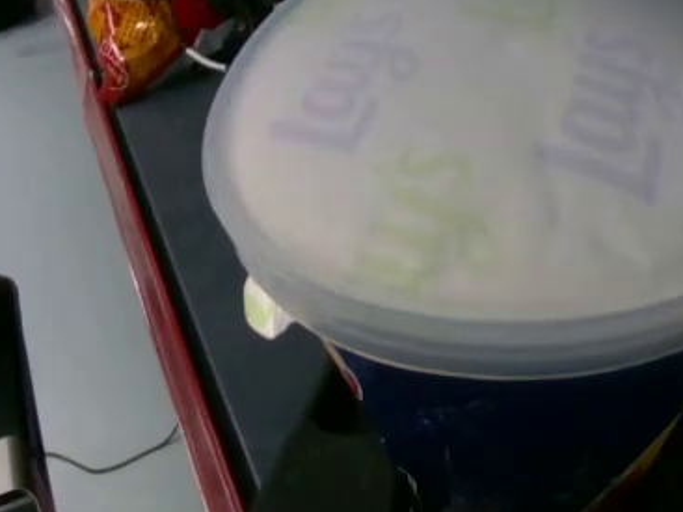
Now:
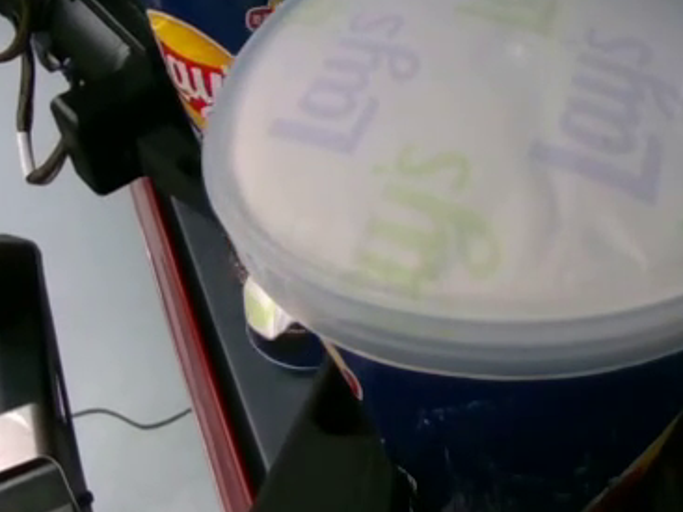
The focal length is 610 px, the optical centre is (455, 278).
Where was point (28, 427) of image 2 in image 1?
[4, 459]
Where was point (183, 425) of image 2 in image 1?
[148, 464]
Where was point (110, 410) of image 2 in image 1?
[64, 456]
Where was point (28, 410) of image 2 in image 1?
[4, 443]
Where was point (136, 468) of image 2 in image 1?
out of view
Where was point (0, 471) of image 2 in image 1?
out of view
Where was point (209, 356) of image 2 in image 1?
[201, 384]
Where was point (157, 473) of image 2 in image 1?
out of view
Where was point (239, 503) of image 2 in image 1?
out of view
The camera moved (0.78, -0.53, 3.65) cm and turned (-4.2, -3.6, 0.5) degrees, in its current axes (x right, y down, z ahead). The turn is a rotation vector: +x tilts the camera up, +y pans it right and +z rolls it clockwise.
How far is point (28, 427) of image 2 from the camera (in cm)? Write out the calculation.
In image 1: (4, 459)
Lens distortion: too large to triangulate
Estimated depth: about 46.3 cm
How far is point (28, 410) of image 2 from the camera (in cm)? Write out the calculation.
In image 1: (4, 443)
Lens distortion: too large to triangulate
Estimated depth: about 47.2 cm
